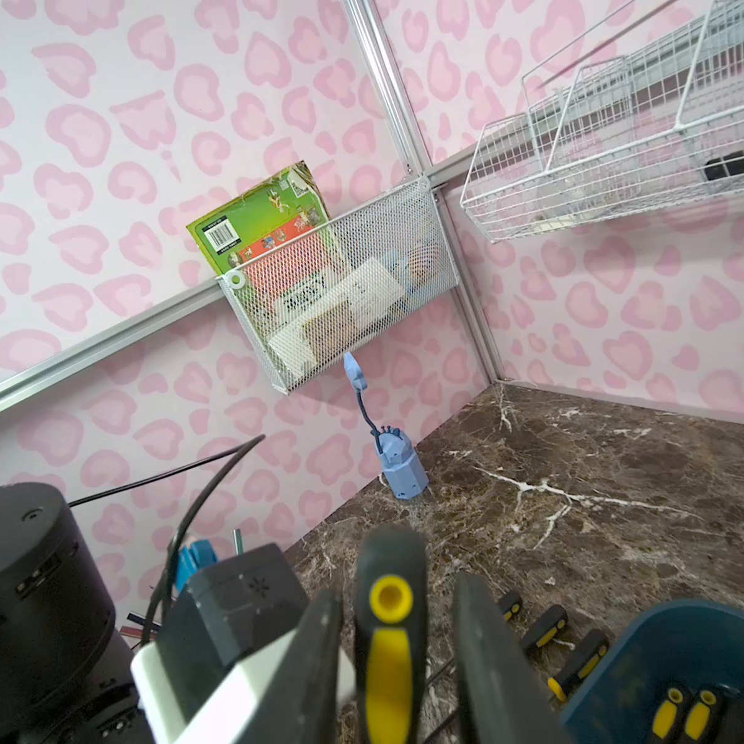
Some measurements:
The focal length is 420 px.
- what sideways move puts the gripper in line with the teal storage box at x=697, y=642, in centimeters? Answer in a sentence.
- The off-center distance of the teal storage box at x=697, y=642 from the gripper centerline is 21.6 cm right.
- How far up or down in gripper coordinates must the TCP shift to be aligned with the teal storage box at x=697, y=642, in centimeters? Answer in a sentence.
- The TCP, moving up or down in the gripper frame to center on the teal storage box at x=697, y=642, needs to go 20.3 cm down.
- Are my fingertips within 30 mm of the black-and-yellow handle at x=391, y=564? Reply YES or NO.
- YES
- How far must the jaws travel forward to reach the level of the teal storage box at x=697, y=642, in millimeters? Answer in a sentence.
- Along the tool axis, the teal storage box at x=697, y=642 sits beyond the tool tip by 124 mm.
